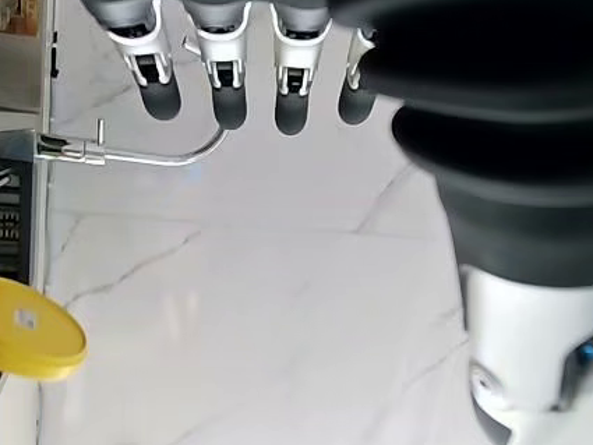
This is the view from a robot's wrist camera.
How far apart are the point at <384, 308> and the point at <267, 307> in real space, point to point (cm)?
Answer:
About 32.0 cm, straight-line.
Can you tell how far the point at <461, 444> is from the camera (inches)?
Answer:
Estimated at 52.1 in.
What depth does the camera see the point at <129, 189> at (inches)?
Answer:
Somewhere near 33.3 in.
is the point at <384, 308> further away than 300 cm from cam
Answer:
nope
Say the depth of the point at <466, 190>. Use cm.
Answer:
Roughly 6.1 cm.
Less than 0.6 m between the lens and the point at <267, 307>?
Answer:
nope
